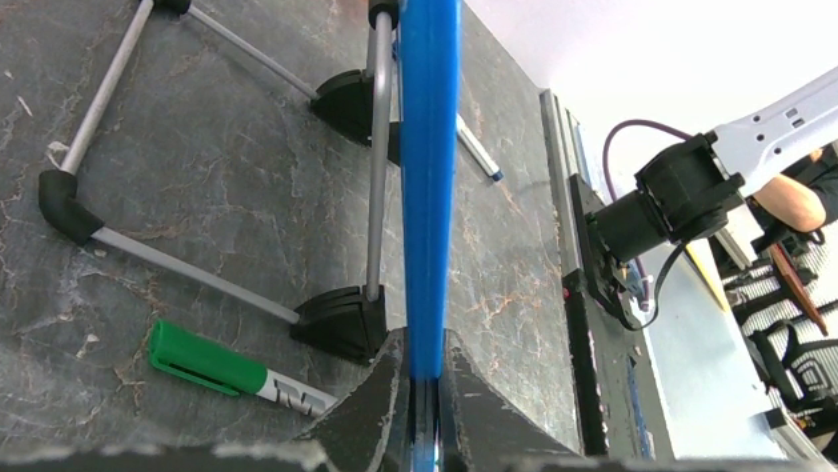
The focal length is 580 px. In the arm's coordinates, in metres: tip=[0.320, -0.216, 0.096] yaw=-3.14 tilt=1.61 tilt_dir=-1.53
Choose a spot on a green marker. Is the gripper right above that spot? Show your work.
Green marker: at (187, 355)
Spot straight below the gripper: (245, 452)
Gap right in the picture ≈ -0.032 m
Gap up in the picture ≈ 0.020 m
Picture right, in the arm's axes = (cos(yaw), sin(yaw)) = (cos(-3.14), sin(-3.14)) = (-1.000, -0.002)
Picture up, in the arm's axes = (-sin(yaw), cos(yaw)) = (0.002, -1.000)
Move = gap right * picture right + gap up * picture up = -0.032 * (-1.000, -0.002) + 0.020 * (0.002, -1.000) = (0.032, -0.020) m
Goal = tip + move = (0.320, -0.216) + (0.032, -0.020) = (0.352, -0.236) m
Length of the move = sqrt(0.032^2 + (-0.020)^2) = 0.038 m
Lined up (within 0.02 m)? 0.038 >= 0.02, so no
